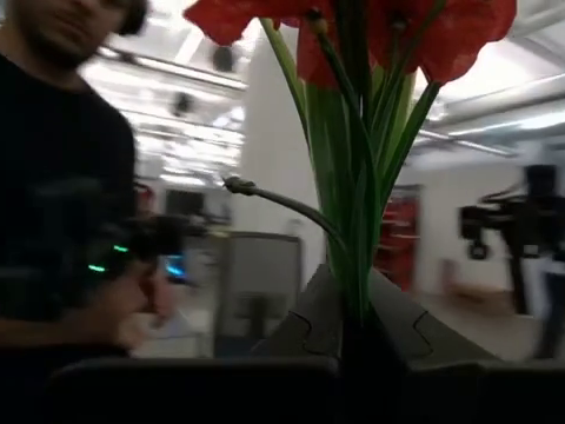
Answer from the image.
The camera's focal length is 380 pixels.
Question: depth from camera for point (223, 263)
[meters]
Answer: 2.085

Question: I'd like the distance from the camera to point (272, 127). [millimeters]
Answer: 2757

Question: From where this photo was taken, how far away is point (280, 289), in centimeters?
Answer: 211.2

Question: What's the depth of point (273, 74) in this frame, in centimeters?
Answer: 278.2

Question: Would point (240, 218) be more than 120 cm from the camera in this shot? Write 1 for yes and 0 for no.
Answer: 1

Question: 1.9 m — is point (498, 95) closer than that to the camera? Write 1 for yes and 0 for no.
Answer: 0

